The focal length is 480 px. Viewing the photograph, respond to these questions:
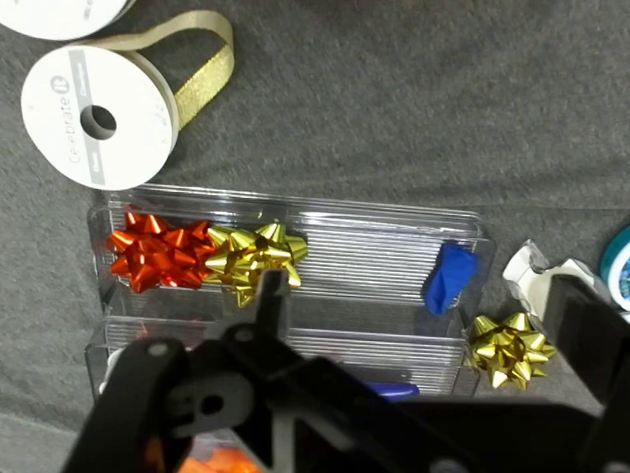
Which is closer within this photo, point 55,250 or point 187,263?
point 187,263

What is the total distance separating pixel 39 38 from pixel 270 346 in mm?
227

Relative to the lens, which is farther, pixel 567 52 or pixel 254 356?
pixel 567 52

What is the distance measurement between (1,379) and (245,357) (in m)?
0.397

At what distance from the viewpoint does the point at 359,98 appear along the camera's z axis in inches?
11.27

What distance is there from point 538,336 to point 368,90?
22.1cm

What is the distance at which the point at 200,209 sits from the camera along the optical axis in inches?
12.68

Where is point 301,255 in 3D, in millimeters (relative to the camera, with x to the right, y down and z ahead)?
(-9, 13, 329)

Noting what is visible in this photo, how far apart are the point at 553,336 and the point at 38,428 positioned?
45.3 centimetres

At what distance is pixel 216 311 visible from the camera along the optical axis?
1.180 feet

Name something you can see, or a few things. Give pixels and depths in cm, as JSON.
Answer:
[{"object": "table", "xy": [438, 118], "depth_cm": 29.2}, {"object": "gold bow", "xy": [511, 350], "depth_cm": 36.0}]

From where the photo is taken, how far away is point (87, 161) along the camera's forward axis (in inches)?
11.32

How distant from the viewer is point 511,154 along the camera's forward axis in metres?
0.302

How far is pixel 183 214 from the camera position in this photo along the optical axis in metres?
0.323

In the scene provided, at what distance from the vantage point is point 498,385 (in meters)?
0.374

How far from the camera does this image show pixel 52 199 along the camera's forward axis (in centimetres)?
31.9

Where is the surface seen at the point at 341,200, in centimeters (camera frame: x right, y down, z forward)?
(1.8, -2.4, 31.9)

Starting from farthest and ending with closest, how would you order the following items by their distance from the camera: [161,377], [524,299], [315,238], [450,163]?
1. [524,299]
2. [315,238]
3. [450,163]
4. [161,377]
